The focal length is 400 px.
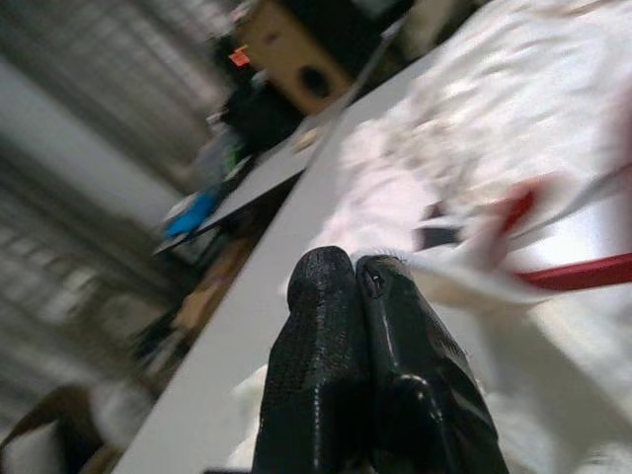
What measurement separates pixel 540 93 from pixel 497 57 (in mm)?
107

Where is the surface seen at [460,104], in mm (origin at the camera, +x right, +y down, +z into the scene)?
(185, -172, 513)

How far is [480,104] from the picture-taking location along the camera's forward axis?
1.579 feet

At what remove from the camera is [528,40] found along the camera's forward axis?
0.455 meters

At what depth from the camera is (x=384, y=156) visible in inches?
21.25

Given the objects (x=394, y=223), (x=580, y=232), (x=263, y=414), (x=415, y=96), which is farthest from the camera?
(x=415, y=96)

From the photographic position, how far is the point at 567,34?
42.6cm

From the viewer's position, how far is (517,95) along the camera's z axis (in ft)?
1.451

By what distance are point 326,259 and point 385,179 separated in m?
0.384

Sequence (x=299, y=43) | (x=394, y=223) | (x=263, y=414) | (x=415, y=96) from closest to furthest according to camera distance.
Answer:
(x=263, y=414), (x=394, y=223), (x=415, y=96), (x=299, y=43)

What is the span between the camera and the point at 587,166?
29.5 centimetres

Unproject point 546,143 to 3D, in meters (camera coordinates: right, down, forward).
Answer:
(0.200, -0.081, 0.344)

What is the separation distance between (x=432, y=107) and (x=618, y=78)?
0.770 feet

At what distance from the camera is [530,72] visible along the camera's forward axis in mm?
448

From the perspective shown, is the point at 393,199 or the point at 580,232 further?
the point at 393,199

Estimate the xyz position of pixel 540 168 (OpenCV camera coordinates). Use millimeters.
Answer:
(184, -56, 327)

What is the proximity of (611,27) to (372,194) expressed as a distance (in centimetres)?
28.9

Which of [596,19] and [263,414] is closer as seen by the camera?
[263,414]

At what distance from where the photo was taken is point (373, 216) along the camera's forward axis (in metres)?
0.427

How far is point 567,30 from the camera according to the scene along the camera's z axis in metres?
0.430

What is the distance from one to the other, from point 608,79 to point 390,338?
15.82 inches

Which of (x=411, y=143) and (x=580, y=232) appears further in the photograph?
(x=411, y=143)

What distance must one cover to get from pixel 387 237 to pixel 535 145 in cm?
15.6
